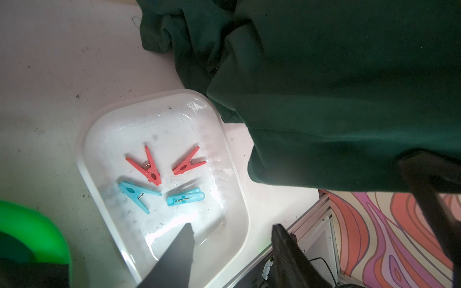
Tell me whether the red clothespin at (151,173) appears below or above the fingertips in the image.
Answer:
Above.
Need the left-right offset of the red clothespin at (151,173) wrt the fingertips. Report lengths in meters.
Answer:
left by 0.119
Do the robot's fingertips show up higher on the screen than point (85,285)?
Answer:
Yes.
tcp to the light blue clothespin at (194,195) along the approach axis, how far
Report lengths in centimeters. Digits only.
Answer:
12.9
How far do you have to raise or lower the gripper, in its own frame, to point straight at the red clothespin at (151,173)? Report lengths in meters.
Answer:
down by 0.059
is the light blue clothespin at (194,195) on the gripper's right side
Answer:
No.
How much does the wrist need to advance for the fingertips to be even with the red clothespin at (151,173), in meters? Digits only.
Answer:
0.131
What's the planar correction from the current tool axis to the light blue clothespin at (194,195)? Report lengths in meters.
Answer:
left by 0.058 and down by 0.098
